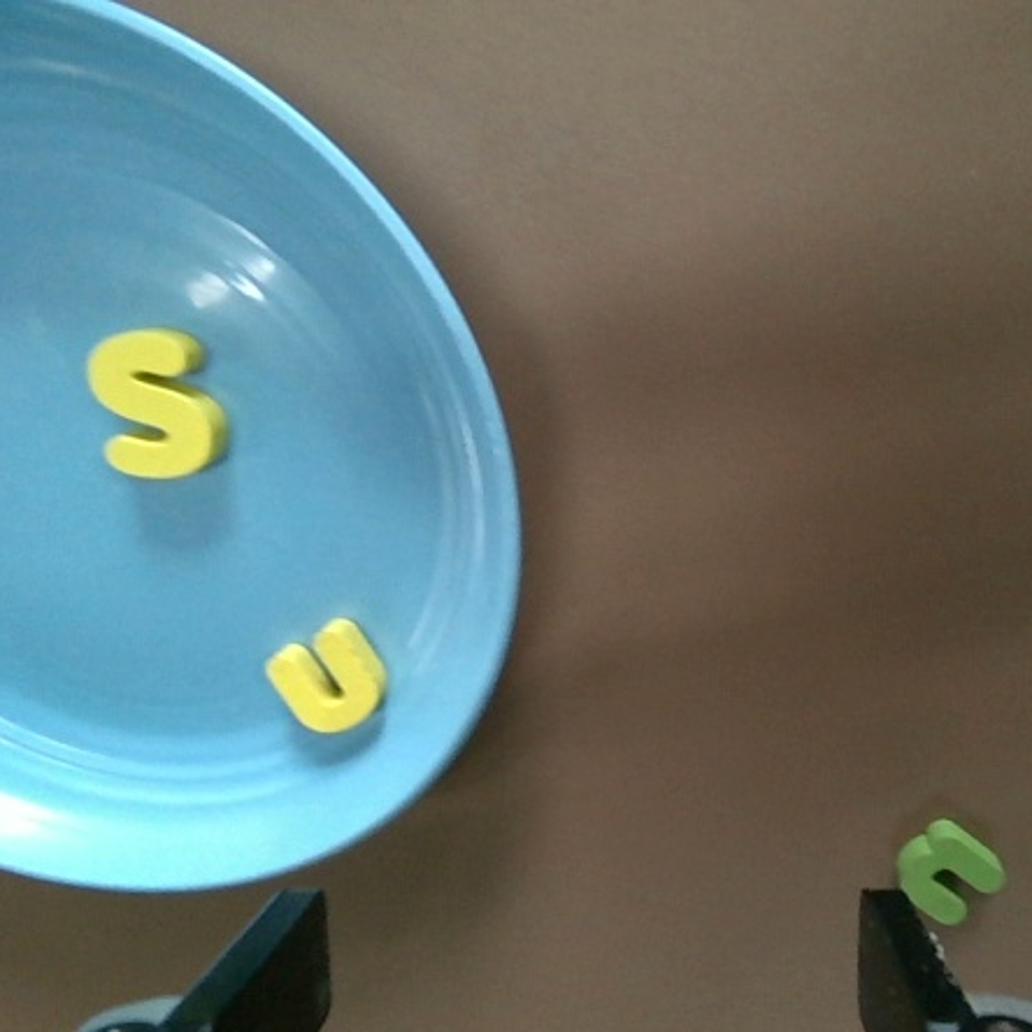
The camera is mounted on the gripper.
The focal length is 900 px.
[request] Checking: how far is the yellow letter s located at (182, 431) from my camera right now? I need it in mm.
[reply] ~193 mm
